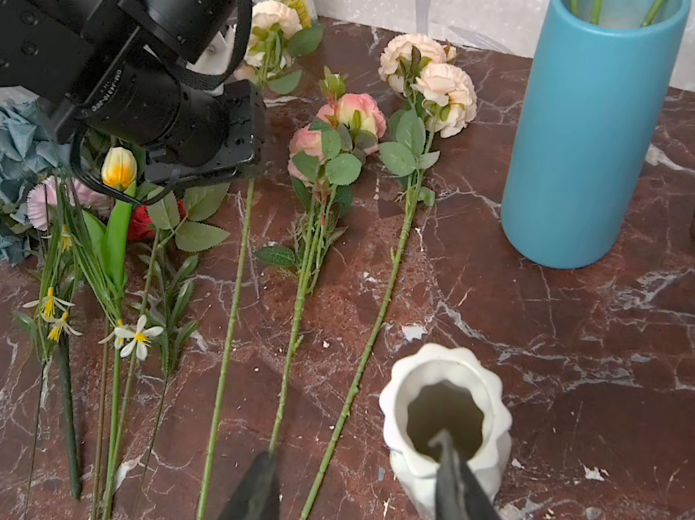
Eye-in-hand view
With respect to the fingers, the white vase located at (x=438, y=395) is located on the right.
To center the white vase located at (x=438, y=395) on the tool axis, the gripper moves 3.7 cm to the right and 7.4 cm down.
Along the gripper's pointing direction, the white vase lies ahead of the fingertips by 8.7 cm.
